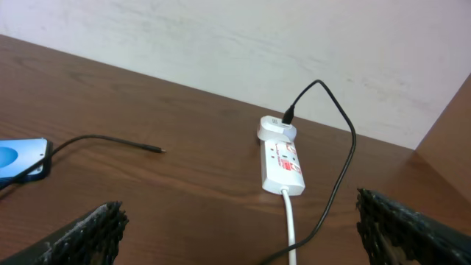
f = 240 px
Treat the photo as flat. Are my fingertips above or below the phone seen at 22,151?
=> The fingertips appear below the phone seen at 22,151 in the photo.
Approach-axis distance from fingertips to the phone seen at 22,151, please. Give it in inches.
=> Around 6.9 in to go.
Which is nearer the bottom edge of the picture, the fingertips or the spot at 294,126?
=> The fingertips are closer to the bottom edge than the spot at 294,126.
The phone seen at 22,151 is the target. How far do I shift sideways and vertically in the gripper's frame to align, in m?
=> Go 0.255 m to the left and 0.069 m down.
